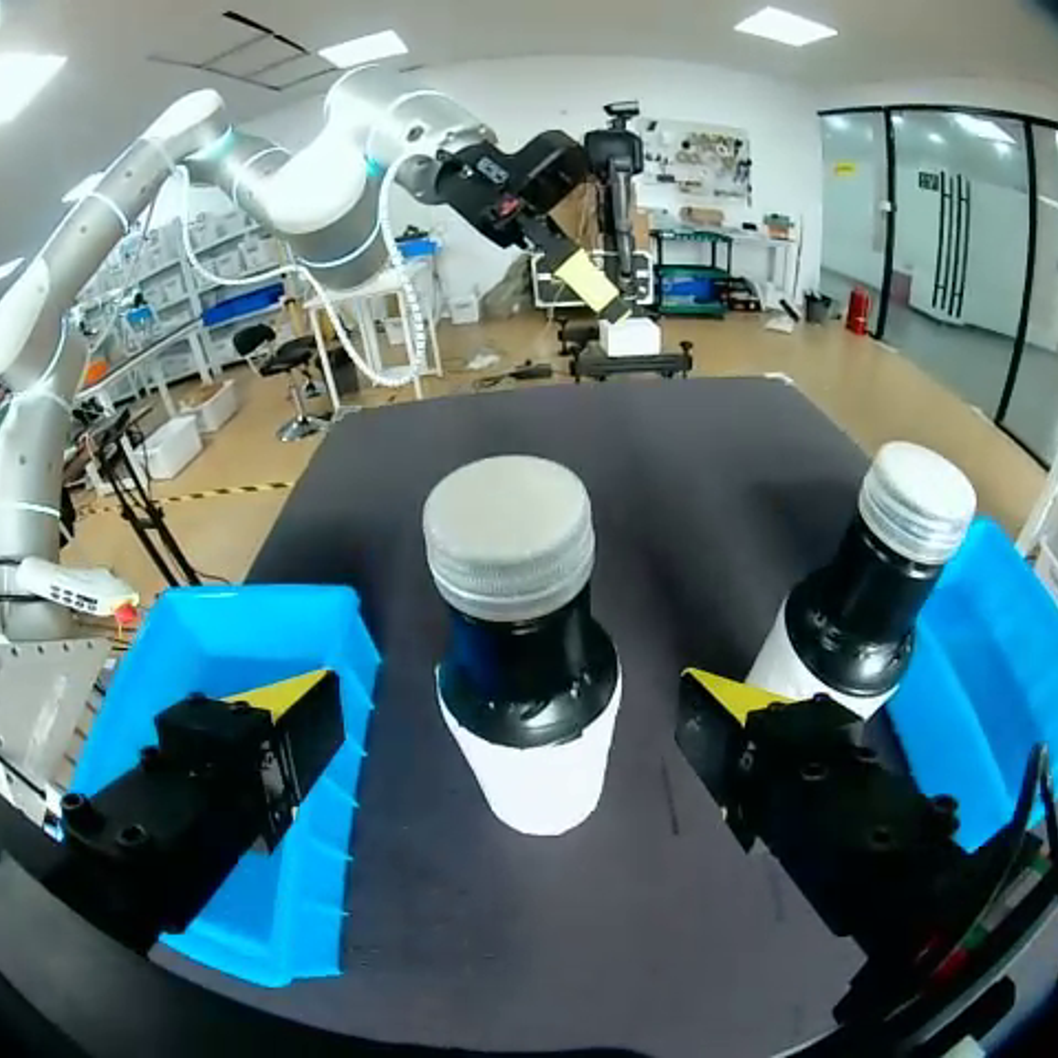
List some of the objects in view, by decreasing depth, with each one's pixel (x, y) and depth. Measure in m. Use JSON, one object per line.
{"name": "white storage bin", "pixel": [466, 309], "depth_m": 3.614}
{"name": "blue plastic bin", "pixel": [221, 311], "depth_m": 3.127}
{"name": "white storage bin", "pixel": [228, 263], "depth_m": 2.974}
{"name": "red fire extinguisher", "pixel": [858, 307], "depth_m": 2.964}
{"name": "white storage bin", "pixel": [219, 402], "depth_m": 2.460}
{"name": "white storage bin", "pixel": [177, 441], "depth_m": 2.078}
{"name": "black office chair", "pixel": [294, 358], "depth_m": 2.070}

